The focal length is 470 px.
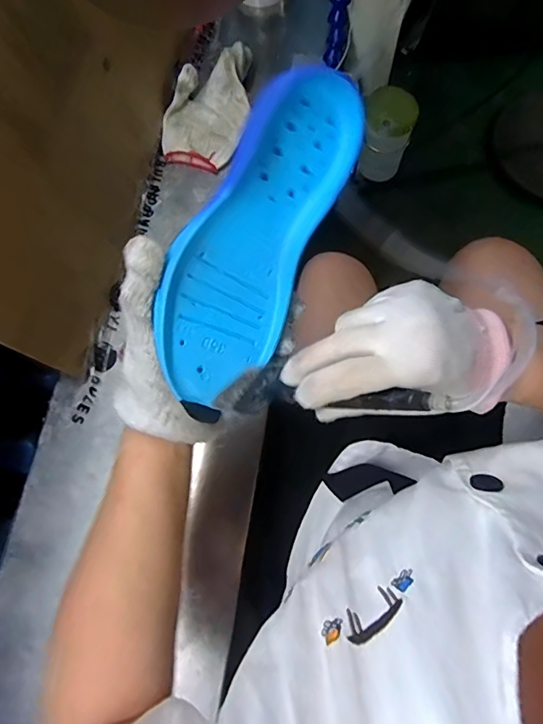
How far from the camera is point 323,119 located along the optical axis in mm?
316

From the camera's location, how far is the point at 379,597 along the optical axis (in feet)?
0.731

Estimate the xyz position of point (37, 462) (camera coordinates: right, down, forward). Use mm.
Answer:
(-242, 101, 507)

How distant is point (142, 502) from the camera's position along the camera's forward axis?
327mm

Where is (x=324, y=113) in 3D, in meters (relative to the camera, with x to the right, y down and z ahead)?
(0.037, -0.177, 0.314)

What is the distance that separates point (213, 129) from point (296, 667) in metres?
0.576

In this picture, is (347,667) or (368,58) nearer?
(347,667)

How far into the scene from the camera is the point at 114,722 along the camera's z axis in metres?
0.275

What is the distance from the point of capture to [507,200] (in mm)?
1272

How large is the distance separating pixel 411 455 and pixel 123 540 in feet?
0.693

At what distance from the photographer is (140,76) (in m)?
0.527

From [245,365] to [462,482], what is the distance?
15.9 cm

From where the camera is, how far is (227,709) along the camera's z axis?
0.209 m

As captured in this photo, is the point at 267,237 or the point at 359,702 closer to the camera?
the point at 359,702

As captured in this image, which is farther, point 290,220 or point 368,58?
point 368,58

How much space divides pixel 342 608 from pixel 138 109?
0.547 metres

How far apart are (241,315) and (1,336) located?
0.682 ft

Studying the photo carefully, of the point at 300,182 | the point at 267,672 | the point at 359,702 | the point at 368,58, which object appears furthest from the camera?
the point at 368,58

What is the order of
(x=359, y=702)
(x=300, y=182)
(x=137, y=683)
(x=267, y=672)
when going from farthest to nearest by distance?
1. (x=300, y=182)
2. (x=137, y=683)
3. (x=267, y=672)
4. (x=359, y=702)

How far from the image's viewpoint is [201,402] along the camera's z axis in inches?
12.91

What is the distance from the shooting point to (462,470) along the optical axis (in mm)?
288

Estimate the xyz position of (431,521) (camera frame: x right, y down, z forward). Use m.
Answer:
(0.082, 0.081, 0.249)

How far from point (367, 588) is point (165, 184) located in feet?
1.682
